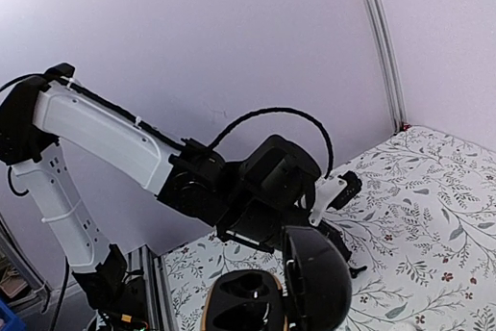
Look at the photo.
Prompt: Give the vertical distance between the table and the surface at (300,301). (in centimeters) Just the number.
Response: 31.0

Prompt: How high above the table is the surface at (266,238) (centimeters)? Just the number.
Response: 13.7

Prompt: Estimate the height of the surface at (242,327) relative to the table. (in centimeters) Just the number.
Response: 31.0

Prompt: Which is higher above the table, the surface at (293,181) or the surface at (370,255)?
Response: surface at (293,181)

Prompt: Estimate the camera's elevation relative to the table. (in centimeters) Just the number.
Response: 37.7

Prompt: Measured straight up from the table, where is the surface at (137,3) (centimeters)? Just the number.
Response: 48.6

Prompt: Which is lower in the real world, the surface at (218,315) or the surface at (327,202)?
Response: surface at (327,202)

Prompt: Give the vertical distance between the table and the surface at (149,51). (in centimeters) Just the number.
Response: 38.5

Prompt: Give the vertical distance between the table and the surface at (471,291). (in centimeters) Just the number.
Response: 0.0

